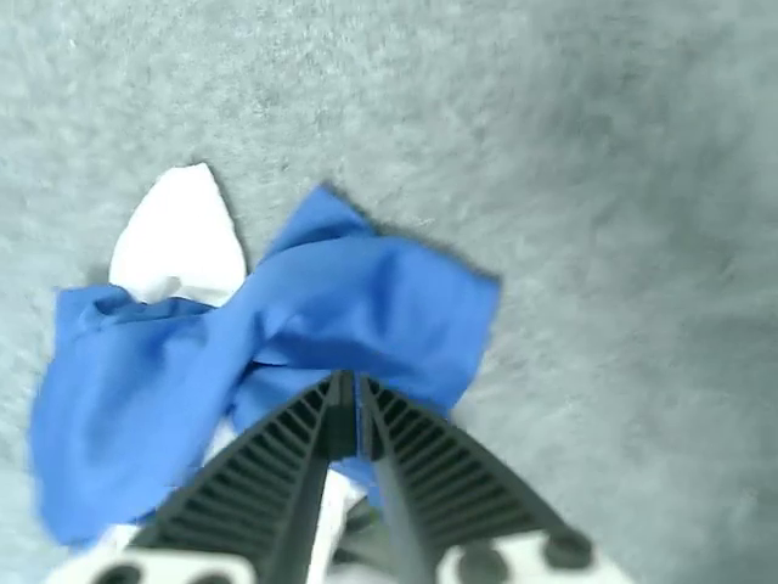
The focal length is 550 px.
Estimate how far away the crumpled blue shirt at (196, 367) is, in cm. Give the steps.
True span ≈ 21.6 cm
Edge pixels: (31, 426), (473, 269)
Span in pixels = √((473 − 31)² + (426 − 269)²) = 469 px
Depth = focal length × true span ÷ span in pixels = 550 × 21.6 ÷ 469 = 25.3 cm
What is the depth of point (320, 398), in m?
0.121
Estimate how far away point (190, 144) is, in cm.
30.6
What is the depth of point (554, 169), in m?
0.264
